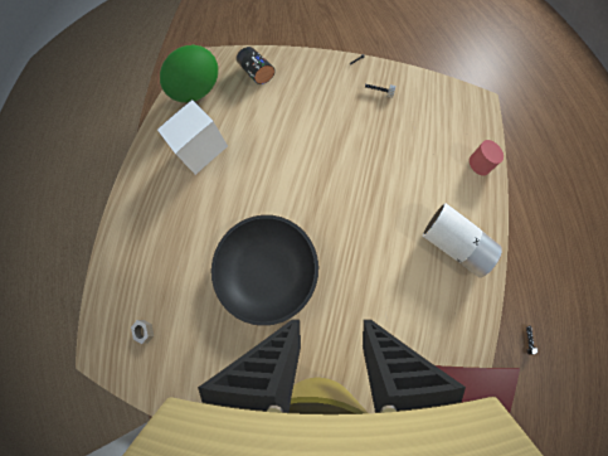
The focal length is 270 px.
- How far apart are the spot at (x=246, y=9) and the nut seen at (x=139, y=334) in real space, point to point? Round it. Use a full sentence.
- A string stretched from the spot at (x=246, y=9) to the nut seen at (x=139, y=334) would measure 47 cm.
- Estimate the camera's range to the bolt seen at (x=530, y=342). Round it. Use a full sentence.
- Along the camera's viewing axis, the bolt seen at (x=530, y=342) is 17 cm out.
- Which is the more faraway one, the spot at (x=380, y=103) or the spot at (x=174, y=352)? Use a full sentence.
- Comparing the spot at (x=174, y=352) and the spot at (x=380, y=103), the more distant object is the spot at (x=380, y=103).
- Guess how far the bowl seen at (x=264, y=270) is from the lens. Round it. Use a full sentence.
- The distance from the camera to the bowl seen at (x=264, y=270) is 22 cm.
